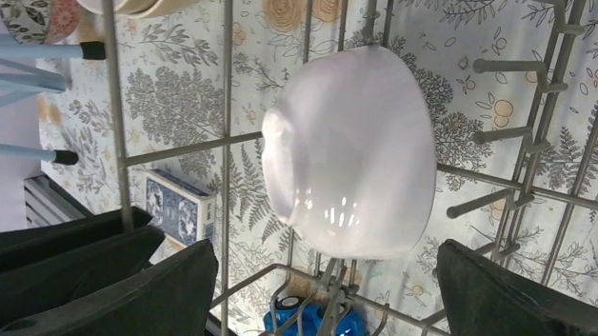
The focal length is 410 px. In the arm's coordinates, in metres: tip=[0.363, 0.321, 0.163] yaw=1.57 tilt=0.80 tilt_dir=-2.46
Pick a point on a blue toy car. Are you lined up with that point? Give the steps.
Blue toy car: pixel (349, 332)
Where the gripper would land if lowered straight down: (371, 217)
Error right in the picture ≈ -0.073 m
Error up in the picture ≈ -0.150 m
Picture right, in the arm's axes = (cos(yaw), sin(yaw)) = (cos(1.57), sin(1.57)) = (0.001, 1.000)
Picture up, in the arm's axes = (-sin(yaw), cos(yaw)) = (-1.000, 0.001)
Move = error right × picture right + error up × picture up = -0.073 × (0.001, 1.000) + (-0.150) × (-1.000, 0.001) = (0.150, -0.073) m
New position = tip + move = (0.363, 0.321) + (0.150, -0.073) = (0.513, 0.248) m
Length of the move = √(0.150² + (-0.073)²) = 0.167 m
Lined up (within 0.02 m)? 0.167 ≥ 0.02, so no
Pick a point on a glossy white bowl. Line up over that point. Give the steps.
Glossy white bowl: pixel (348, 130)
Where the gripper would land if lowered straight down: (371, 217)
Error right in the picture ≈ -0.011 m
Error up in the picture ≈ 0.037 m
Picture right, in the arm's axes = (cos(yaw), sin(yaw)) = (cos(1.57), sin(1.57)) = (0.001, 1.000)
Picture up, in the arm's axes = (-sin(yaw), cos(yaw)) = (-1.000, 0.001)
Move = error right × picture right + error up × picture up = -0.011 × (0.001, 1.000) + 0.037 × (-1.000, 0.001) = (-0.037, -0.011) m
New position = tip + move = (0.363, 0.321) + (-0.037, -0.011) = (0.326, 0.310) m
Length of the move = √((-0.037)² + (-0.011)²) = 0.039 m
Lined up before moving (within 0.02 m)? 0.039 ≥ 0.02, so no
